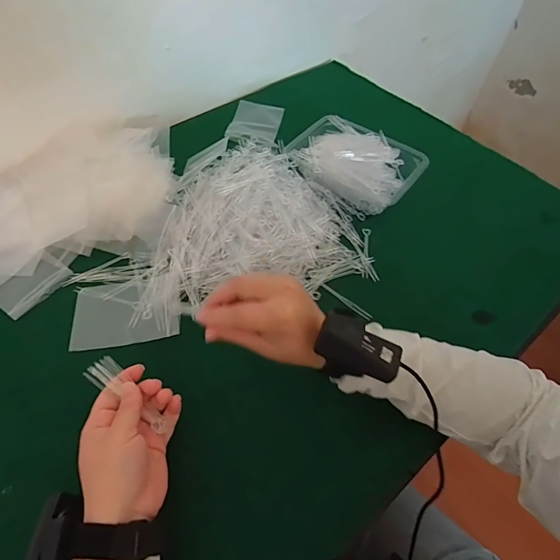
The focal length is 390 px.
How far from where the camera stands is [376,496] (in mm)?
363

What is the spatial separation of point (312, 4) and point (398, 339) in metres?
0.67

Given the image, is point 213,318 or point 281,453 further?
point 281,453

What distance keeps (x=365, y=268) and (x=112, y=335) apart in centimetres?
31.3

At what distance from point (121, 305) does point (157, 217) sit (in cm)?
12.2

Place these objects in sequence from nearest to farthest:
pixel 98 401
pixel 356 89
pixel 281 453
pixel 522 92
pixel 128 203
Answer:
pixel 98 401, pixel 281 453, pixel 128 203, pixel 356 89, pixel 522 92

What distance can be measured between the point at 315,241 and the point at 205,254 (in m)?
0.14

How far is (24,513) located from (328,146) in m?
0.54

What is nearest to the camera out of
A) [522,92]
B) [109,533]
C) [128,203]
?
[109,533]

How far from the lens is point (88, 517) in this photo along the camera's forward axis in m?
0.28

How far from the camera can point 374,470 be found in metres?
0.37

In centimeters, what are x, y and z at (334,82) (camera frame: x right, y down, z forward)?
(11.3, -40.8, 80.3)

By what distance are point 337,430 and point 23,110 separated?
60.6cm

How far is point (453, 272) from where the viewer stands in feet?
1.91

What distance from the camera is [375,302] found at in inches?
26.87

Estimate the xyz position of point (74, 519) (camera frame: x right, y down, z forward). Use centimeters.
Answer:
(-15.2, 17.7, 28.7)

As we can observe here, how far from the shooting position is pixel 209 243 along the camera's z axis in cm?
48.0

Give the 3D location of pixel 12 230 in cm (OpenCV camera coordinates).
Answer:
(-33.4, -6.2, 48.5)

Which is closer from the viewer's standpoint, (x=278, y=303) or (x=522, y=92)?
(x=278, y=303)

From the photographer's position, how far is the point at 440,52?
1.08 metres

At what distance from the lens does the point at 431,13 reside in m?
1.04

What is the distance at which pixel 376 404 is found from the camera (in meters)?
0.38

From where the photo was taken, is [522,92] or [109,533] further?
[522,92]
